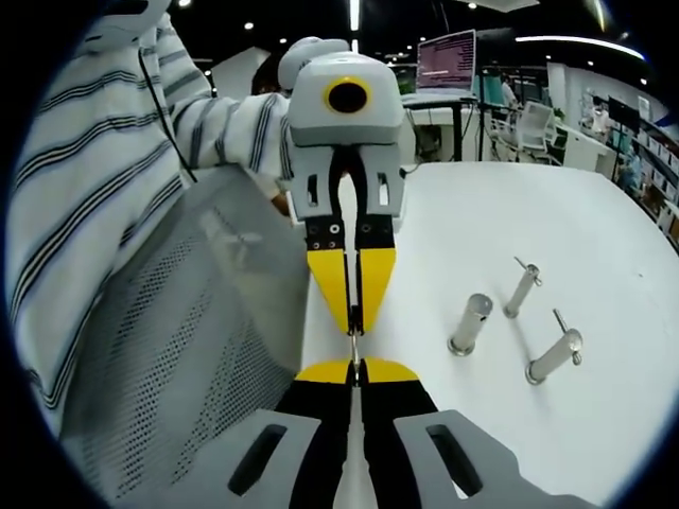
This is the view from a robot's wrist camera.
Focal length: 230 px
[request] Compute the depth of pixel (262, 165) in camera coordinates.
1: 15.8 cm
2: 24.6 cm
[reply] 2: 24.6 cm
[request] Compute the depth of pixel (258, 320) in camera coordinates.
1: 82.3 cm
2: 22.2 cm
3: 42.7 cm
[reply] 2: 22.2 cm
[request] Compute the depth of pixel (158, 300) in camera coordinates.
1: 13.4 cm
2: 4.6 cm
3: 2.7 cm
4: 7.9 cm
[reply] 1: 13.4 cm
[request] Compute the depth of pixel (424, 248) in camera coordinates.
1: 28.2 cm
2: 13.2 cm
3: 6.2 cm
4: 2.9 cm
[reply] 1: 28.2 cm
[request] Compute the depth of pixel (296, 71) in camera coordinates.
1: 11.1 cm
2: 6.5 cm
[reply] 1: 11.1 cm
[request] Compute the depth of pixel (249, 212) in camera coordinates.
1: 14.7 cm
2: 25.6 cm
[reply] 2: 25.6 cm
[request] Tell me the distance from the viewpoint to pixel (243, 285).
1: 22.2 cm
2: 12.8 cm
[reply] 1: 22.2 cm
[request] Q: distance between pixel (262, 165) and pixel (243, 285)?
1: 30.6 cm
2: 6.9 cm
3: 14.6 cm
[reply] 3: 14.6 cm
